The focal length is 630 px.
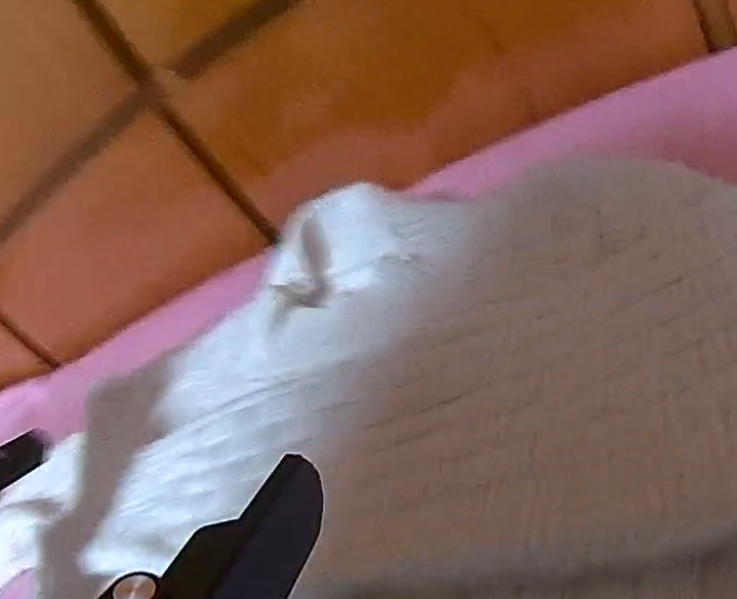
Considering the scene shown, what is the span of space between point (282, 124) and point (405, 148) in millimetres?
98

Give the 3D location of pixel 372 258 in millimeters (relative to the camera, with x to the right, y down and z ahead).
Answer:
(2, -22, 348)

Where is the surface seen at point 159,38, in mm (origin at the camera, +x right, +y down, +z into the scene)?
(-170, -192, 435)

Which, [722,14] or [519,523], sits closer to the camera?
[519,523]

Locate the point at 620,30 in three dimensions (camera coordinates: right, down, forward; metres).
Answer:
(0.164, -0.187, 0.378)

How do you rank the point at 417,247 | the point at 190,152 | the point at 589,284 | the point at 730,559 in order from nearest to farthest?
the point at 730,559 → the point at 589,284 → the point at 417,247 → the point at 190,152

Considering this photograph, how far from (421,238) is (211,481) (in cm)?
16.1

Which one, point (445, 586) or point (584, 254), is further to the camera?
point (584, 254)

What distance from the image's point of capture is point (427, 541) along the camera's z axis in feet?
0.607

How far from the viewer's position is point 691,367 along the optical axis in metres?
0.172

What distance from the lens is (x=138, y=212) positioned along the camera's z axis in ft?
1.814

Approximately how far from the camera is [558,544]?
15.9 centimetres

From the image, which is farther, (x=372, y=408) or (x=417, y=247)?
(x=417, y=247)

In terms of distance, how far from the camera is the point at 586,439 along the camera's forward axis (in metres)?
0.179

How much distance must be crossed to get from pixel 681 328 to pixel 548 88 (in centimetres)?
28.4

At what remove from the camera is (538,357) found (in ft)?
0.714

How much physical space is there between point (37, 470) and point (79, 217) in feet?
0.779

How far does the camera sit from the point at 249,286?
485 mm

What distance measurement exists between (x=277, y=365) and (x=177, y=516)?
0.092 meters

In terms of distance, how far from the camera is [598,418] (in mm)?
182

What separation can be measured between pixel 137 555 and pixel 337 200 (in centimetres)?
22.8

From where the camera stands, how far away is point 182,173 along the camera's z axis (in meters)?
0.517

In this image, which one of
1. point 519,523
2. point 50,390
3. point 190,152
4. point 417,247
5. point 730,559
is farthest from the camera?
point 50,390
